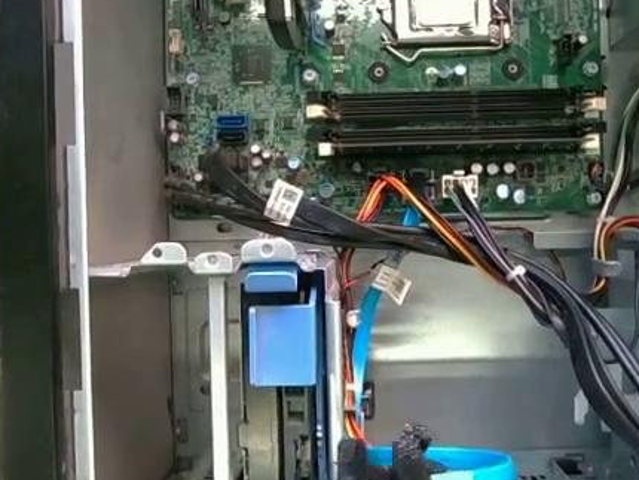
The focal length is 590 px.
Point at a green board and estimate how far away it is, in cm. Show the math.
Location: (228, 67)
Endpoints: (170, 42), (599, 42)
Size in the image = 599 - 170 = 429 px
Actual size ~ 24.0 cm
Depth = focal length * actual size / size in the image = 590 * 24.0 / 429 = 33.0 cm
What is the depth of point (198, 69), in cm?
33.1
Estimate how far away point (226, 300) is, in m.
0.20
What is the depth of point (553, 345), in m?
0.35
